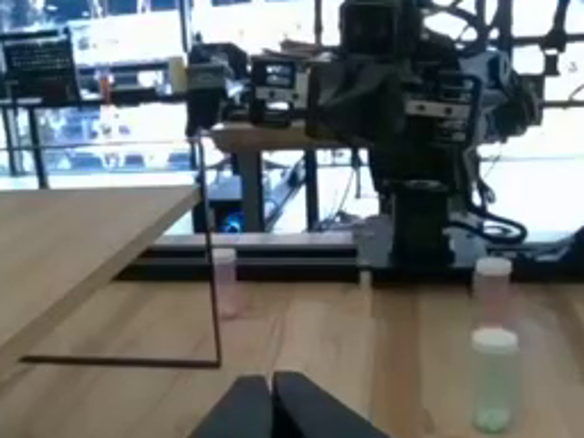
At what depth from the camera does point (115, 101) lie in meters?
3.803

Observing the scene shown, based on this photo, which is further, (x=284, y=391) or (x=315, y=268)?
(x=315, y=268)

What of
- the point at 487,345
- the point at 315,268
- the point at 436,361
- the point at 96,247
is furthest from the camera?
the point at 315,268

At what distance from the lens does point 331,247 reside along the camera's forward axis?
0.837 metres

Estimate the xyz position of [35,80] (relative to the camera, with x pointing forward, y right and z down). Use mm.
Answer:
(3852, -1368, -734)

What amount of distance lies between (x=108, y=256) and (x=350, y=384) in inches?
9.58

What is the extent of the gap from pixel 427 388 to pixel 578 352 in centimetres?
13.5

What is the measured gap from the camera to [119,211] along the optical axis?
47.5 centimetres

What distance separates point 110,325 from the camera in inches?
26.64

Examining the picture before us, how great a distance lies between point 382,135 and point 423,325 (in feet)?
0.585

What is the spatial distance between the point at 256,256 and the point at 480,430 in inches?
15.80

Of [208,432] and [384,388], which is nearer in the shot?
[208,432]

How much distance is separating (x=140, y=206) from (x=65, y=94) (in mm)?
3585

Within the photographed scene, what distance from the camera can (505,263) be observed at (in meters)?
0.615

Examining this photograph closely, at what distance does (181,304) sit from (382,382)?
0.254 meters

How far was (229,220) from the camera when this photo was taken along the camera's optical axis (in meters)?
2.831

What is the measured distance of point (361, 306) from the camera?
27.54 inches

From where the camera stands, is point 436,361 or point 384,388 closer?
point 384,388

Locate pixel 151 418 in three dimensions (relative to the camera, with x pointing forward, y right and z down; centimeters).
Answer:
(50.2, -9.9, 14.0)

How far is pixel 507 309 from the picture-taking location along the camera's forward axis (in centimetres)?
63.0

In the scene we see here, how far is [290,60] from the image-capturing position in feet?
2.003

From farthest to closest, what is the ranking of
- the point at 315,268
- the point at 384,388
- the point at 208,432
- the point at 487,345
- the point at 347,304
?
1. the point at 315,268
2. the point at 347,304
3. the point at 384,388
4. the point at 487,345
5. the point at 208,432

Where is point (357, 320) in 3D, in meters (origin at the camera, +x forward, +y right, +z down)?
(0.668, 0.056, 0.092)
